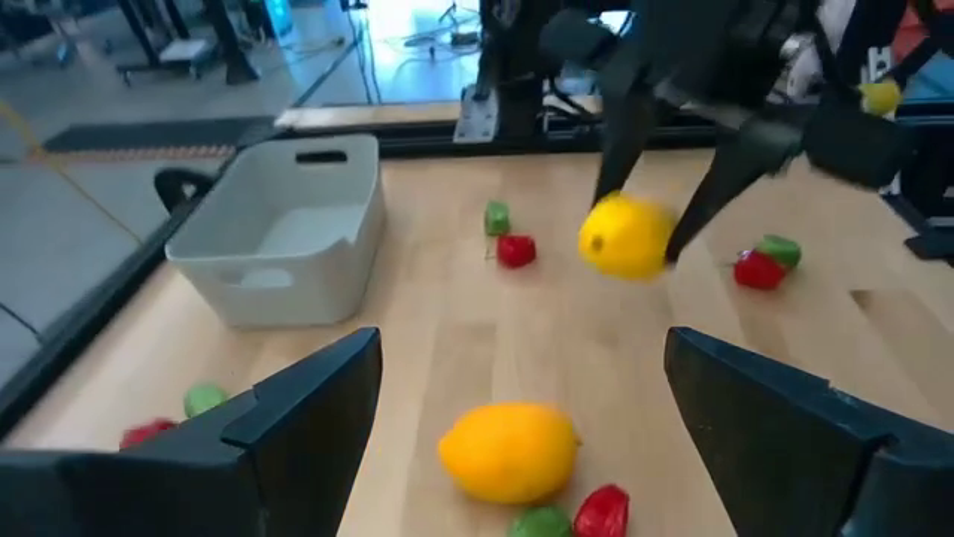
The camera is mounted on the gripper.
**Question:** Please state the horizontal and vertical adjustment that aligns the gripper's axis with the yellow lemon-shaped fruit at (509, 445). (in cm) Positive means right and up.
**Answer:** 0.4, -11.6

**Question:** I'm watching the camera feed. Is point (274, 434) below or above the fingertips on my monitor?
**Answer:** below

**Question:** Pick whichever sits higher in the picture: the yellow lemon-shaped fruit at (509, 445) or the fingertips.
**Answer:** the fingertips

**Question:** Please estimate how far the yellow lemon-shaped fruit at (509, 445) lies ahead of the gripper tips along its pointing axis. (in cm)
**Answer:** 11.2

